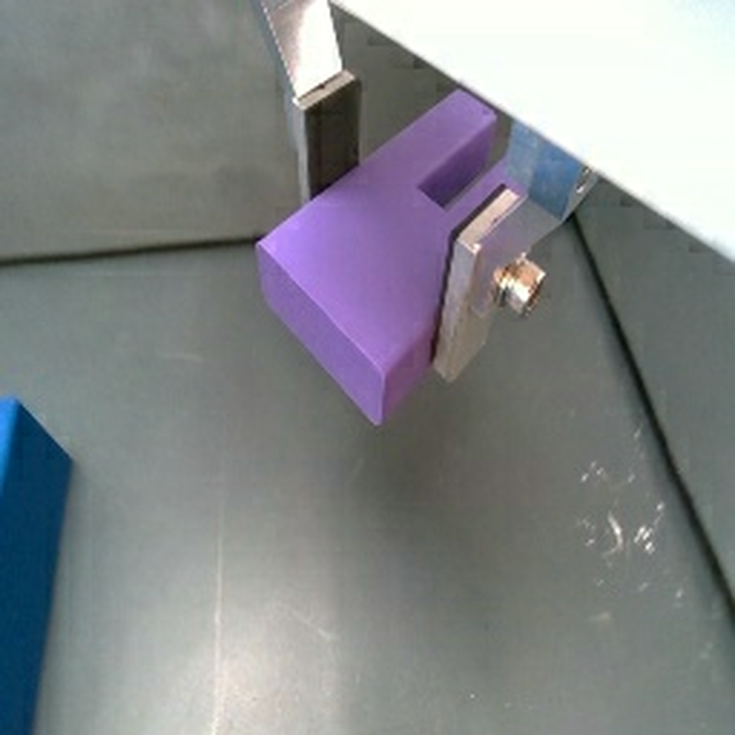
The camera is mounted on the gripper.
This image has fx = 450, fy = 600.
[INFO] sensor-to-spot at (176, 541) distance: 229 millimetres.
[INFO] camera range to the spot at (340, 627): 214 millimetres.
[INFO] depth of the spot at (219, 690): 201 millimetres.
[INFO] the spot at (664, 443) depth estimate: 258 millimetres.
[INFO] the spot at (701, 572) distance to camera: 227 millimetres.
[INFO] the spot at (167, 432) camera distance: 255 millimetres.
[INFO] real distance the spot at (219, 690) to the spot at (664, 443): 259 millimetres.
